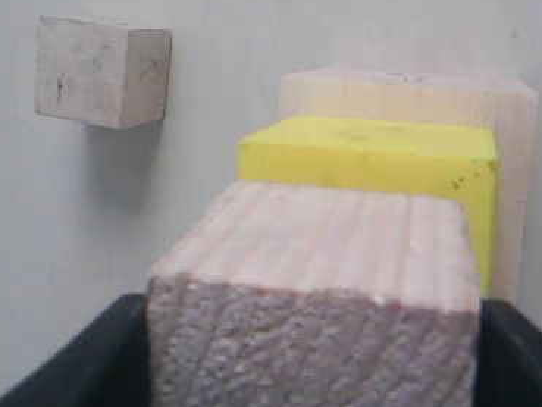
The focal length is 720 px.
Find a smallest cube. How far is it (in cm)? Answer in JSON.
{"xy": [105, 71], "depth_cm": 28.2}
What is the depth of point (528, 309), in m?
0.30
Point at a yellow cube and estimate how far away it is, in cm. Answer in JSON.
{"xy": [375, 169], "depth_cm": 16.2}
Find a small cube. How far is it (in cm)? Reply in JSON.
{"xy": [316, 381], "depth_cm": 9.8}
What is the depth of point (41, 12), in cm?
32.6
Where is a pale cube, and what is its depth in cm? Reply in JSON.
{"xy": [510, 116], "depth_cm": 21.3}
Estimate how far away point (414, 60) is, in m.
0.29
